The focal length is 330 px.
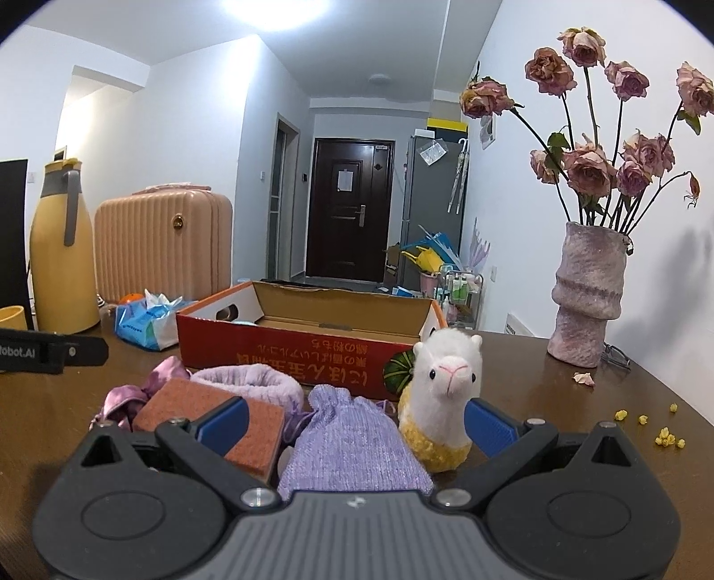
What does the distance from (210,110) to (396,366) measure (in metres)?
3.129

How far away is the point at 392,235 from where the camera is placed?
15.376 ft

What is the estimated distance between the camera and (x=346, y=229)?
4.742m

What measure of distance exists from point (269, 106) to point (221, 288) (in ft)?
10.246

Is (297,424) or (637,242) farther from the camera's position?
(637,242)

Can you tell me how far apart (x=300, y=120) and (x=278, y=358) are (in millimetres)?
4423

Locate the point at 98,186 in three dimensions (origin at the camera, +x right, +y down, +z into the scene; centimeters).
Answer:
(-290.2, -151.2, 263.0)

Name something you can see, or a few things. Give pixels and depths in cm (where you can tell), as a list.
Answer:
- red cardboard box (286, 353): 35.7 cm
- purple knit pouch (353, 442): 18.4 cm
- orange sponge (257, 439): 20.1 cm
- fluffy lilac band (250, 379)
- white alpaca plush (446, 384): 19.8 cm
- pink satin cloth (130, 393): 23.1 cm

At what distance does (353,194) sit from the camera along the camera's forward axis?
4.577 metres

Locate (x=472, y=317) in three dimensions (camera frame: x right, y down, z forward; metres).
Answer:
(0.739, -0.026, 2.068)

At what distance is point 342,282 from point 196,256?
432.1cm

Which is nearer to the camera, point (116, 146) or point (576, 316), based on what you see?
point (576, 316)

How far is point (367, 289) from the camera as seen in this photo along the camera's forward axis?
14.952ft

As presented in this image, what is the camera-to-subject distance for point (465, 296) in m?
1.919

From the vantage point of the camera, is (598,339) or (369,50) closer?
(598,339)

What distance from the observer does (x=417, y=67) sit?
2751mm

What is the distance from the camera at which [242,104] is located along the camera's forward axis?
232.6cm

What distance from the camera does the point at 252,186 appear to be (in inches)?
113.26
